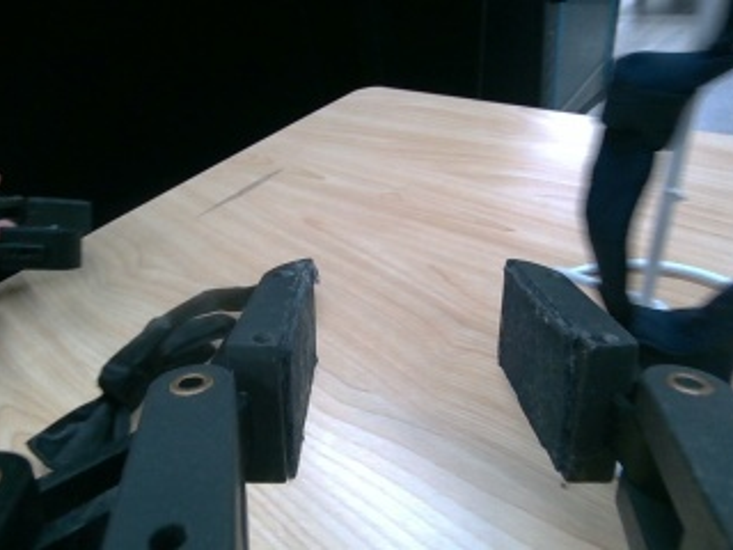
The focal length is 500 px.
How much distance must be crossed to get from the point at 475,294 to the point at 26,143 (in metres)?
0.908

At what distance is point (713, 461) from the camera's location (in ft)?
0.178

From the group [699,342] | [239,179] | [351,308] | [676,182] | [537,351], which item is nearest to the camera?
[537,351]

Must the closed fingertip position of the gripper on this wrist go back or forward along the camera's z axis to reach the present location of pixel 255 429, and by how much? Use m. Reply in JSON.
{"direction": "back", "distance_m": 0.036}

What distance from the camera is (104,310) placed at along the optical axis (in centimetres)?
33.4

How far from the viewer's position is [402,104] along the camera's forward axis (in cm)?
53.0

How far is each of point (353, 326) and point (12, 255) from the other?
18.8cm

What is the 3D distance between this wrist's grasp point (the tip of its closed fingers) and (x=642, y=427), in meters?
0.055

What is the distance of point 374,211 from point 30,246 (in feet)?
0.710

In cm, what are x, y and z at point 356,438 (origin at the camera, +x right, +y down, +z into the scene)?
(-0.5, 7.4, 22.5)

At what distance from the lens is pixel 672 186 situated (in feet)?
0.585

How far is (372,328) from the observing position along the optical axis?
27.7 centimetres

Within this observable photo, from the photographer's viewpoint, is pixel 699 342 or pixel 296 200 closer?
pixel 699 342

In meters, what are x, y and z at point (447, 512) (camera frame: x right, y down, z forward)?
(0.032, 0.092, 0.193)

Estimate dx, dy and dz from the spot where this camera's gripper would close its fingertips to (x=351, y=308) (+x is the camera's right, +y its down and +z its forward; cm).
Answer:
(-1.8, 1.1, 18.1)

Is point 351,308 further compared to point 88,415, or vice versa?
point 351,308

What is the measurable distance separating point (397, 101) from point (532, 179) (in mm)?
224

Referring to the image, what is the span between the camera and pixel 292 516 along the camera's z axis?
7.94 inches

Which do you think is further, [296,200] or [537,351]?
[296,200]

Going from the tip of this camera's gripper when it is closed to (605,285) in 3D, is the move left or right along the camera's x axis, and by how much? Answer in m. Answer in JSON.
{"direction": "right", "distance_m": 0.055}

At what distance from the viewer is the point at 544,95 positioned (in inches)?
55.87

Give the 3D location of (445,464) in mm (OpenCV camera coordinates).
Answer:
(33, 79, 208)

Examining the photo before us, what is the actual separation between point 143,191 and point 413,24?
2.644 feet

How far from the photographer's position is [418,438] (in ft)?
0.719

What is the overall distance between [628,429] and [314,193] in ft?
1.180

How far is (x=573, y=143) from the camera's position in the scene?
0.399 meters

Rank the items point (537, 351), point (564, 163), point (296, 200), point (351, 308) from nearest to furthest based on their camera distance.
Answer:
point (537, 351) → point (351, 308) → point (564, 163) → point (296, 200)
